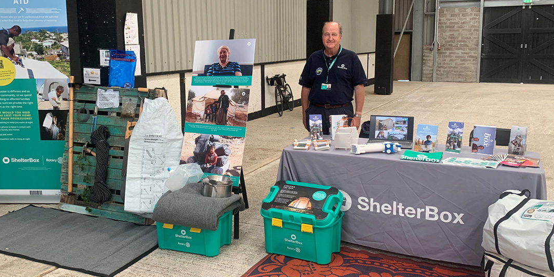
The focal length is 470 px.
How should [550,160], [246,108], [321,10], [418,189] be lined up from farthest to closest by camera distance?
[321,10], [550,160], [246,108], [418,189]

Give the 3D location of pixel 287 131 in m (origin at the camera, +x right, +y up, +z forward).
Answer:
(0.18, 0.11, 7.82)

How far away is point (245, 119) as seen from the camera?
140 inches

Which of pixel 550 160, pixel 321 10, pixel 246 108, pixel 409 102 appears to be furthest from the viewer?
pixel 409 102

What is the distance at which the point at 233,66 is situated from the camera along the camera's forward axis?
3.61 meters

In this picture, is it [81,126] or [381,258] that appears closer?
[381,258]

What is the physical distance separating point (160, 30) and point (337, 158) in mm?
4097

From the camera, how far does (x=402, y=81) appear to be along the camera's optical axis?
18.9 metres

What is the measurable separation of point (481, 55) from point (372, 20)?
4.54 meters

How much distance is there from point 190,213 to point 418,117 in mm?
7081

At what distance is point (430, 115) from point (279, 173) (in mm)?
6769

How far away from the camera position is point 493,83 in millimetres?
16988

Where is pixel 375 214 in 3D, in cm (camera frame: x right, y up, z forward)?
(65, -50, 311)

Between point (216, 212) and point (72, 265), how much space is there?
99 centimetres

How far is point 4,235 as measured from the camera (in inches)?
137

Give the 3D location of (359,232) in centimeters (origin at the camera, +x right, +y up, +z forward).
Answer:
(56, -64, 319)

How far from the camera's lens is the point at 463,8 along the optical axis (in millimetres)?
17072

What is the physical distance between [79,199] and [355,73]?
8.43 ft

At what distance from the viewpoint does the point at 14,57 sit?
409cm

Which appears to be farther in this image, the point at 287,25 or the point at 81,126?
the point at 287,25

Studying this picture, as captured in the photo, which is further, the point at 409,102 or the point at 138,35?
the point at 409,102

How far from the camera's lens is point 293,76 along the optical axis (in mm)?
10680

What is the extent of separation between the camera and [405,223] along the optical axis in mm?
3024
